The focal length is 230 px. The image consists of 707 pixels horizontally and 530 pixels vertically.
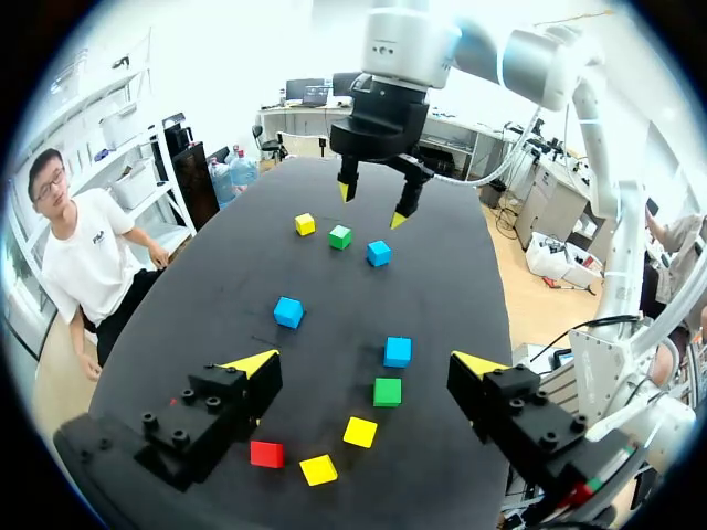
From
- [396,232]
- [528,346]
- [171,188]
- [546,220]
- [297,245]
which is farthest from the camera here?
[546,220]

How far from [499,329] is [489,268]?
14.5 cm

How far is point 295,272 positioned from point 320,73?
3.128m

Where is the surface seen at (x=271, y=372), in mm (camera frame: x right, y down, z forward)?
(-43, 47, 93)

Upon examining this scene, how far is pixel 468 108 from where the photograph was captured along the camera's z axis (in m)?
2.054

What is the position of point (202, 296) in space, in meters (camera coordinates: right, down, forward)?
(-0.285, 0.047, 0.338)

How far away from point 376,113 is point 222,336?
1.181ft

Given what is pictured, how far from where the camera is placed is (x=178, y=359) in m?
0.252

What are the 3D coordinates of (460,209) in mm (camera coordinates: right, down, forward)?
(262, -166, 582)

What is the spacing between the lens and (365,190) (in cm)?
60.9

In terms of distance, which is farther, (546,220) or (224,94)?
(224,94)

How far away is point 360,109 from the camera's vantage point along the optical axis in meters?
0.211

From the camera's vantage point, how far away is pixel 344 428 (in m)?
0.228

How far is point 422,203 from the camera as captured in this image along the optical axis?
1.911 feet

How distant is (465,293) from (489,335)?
0.292 ft

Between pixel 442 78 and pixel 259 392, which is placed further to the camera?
pixel 442 78

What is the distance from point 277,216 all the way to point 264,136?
2.687 m

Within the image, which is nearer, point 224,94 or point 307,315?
point 307,315

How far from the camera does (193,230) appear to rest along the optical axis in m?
1.441

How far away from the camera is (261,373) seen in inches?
3.29

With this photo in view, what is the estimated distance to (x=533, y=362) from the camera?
0.685 metres

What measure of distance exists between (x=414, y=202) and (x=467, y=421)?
29.6 cm

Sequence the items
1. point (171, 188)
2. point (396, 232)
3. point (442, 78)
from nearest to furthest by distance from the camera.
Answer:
point (442, 78)
point (396, 232)
point (171, 188)
